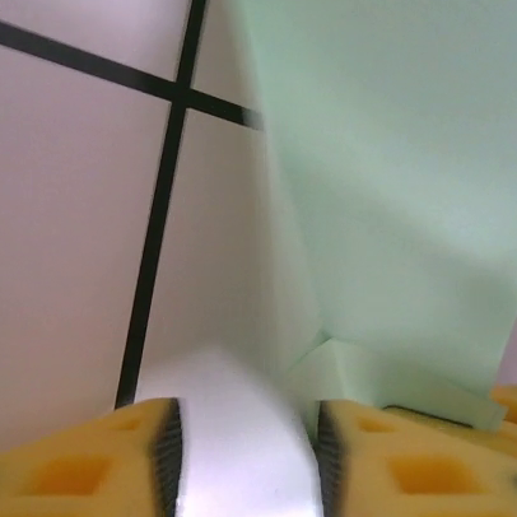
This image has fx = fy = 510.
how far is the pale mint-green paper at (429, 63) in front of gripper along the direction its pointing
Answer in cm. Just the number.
8.0
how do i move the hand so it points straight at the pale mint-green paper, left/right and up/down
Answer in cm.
5.1 to the right / 5.4 up
